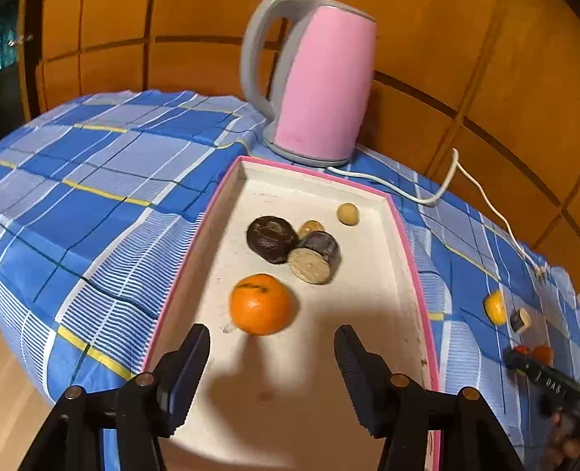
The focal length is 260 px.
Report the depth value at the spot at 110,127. 36.0 cm.
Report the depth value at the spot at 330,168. 36.4 cm.
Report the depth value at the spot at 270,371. 14.9 cm.
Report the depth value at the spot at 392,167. 44.7 cm.
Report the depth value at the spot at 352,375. 8.6 cm.
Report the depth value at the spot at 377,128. 47.3 cm.
